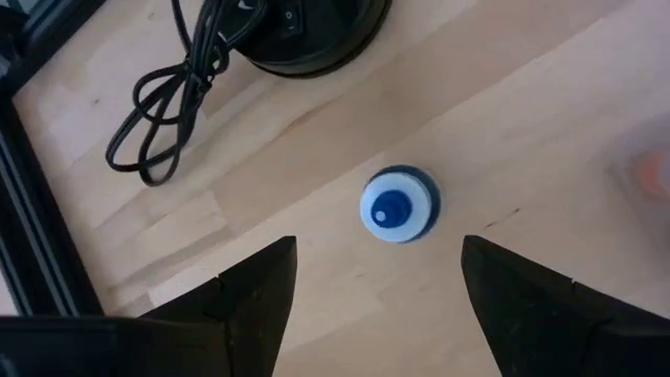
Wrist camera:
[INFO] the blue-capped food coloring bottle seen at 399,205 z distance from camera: 128 mm.
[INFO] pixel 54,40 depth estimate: 298 mm.
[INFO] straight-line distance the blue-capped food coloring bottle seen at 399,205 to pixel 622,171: 148 mm.
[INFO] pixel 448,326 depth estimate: 217 mm.
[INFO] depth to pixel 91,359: 36 mm.
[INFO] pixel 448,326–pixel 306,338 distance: 102 mm.
